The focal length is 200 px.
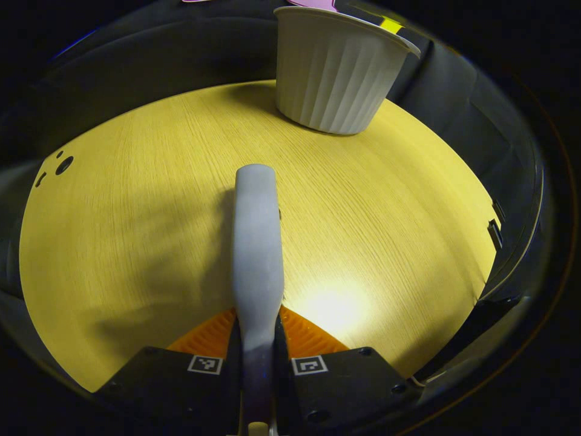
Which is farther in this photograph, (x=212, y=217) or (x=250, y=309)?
(x=212, y=217)

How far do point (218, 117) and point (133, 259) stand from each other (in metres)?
0.260

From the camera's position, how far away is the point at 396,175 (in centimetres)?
26.1

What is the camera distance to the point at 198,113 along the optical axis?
25.0 centimetres

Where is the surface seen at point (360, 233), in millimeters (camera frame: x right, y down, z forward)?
(75, 18, 198)

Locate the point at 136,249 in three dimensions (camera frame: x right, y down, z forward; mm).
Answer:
(-144, 34, 138)

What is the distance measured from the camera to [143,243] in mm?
143

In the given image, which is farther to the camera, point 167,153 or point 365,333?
point 167,153

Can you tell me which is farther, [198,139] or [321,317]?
[198,139]

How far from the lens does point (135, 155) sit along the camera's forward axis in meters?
0.186

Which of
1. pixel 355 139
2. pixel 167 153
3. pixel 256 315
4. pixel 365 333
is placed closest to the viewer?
pixel 256 315

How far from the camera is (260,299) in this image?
4.17 inches

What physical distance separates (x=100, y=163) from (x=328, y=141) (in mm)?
346

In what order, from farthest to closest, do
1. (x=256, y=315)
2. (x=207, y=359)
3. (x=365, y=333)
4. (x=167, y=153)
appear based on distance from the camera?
1. (x=167, y=153)
2. (x=365, y=333)
3. (x=256, y=315)
4. (x=207, y=359)

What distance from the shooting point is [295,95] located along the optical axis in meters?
0.229

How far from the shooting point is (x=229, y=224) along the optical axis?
173 millimetres

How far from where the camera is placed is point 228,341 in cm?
8.5

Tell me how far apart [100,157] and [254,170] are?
0.263 m

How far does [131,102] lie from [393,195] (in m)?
0.508

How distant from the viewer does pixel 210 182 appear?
19.1cm

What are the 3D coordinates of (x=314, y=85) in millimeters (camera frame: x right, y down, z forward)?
(41, -197, 199)

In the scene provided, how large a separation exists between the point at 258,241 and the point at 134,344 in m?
0.165

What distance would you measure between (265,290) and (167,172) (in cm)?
18.4
